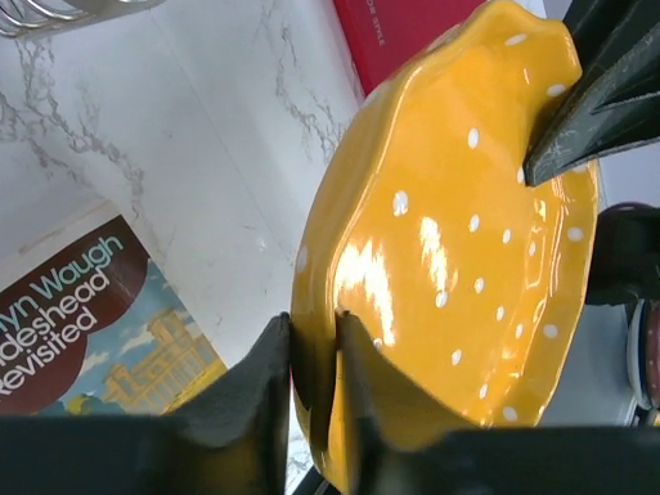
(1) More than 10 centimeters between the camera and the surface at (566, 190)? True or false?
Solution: True
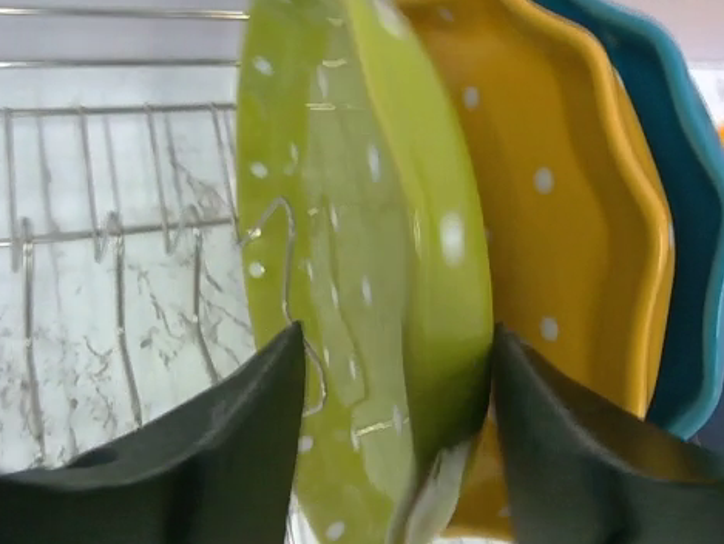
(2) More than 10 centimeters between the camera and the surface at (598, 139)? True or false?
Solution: True
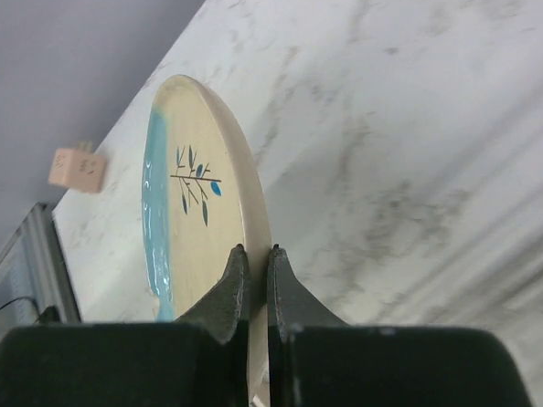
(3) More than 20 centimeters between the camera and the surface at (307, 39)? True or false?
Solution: True
